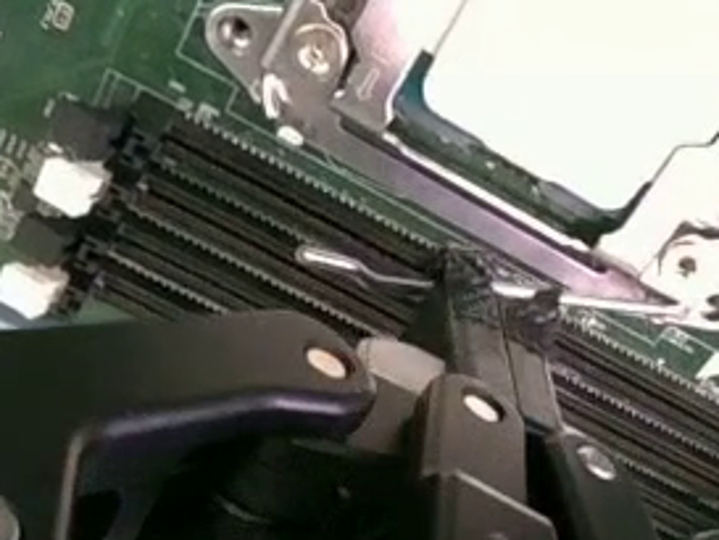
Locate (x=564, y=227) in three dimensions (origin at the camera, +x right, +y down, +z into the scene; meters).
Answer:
(0.034, -0.007, 0.176)

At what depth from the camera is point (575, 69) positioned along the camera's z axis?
6.31 inches

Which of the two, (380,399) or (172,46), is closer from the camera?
(380,399)

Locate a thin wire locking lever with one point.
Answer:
[356,267]

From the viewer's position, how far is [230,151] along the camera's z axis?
17.5 cm

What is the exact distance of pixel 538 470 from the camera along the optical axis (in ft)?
0.391

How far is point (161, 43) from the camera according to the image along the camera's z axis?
17.1cm

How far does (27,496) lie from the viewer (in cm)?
7.5

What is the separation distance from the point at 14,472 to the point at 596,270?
0.124 m

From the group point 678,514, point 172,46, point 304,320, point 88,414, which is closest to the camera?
point 88,414

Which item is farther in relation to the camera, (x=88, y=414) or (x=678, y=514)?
(x=678, y=514)

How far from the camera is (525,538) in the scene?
0.305 ft

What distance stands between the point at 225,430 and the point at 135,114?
84mm

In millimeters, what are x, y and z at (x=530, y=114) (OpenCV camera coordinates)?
(26, -23, 164)

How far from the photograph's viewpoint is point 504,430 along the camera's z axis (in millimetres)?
116

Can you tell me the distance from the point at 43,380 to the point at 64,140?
0.256ft

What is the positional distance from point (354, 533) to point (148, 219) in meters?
0.088

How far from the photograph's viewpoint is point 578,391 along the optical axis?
0.625 feet
